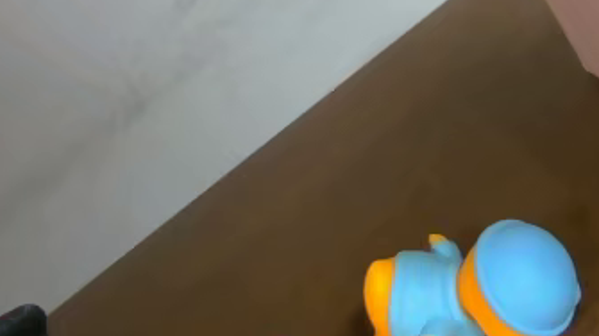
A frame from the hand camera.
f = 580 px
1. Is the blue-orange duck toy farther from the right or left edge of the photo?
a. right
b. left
b. left
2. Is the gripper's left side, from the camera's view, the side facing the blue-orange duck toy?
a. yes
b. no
b. no
